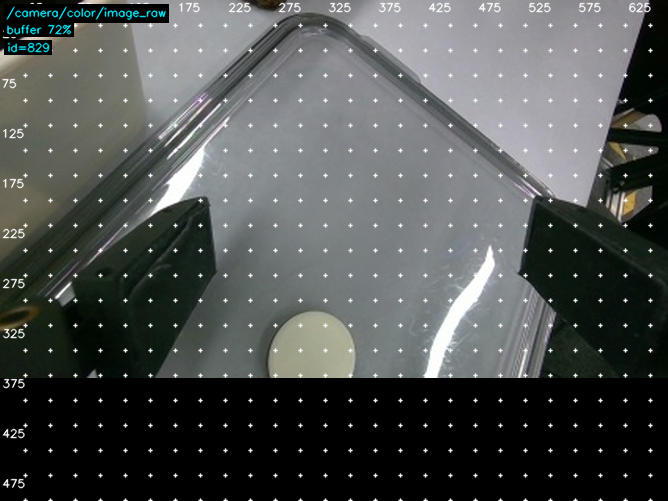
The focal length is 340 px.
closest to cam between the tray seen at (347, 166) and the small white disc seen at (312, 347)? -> The small white disc
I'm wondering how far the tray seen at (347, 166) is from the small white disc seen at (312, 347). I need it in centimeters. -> 8.3cm
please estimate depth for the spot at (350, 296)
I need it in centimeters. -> 15.0cm
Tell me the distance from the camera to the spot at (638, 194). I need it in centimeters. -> 126.8cm
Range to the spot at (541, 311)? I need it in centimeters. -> 18.2cm
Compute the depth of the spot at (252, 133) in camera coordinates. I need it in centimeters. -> 15.6cm
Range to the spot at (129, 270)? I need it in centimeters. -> 6.0cm
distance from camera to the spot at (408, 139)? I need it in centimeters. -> 18.6cm
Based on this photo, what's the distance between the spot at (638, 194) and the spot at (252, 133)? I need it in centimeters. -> 161.9cm
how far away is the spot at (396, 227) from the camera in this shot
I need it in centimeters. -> 16.8cm
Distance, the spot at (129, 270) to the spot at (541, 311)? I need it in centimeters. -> 19.8cm
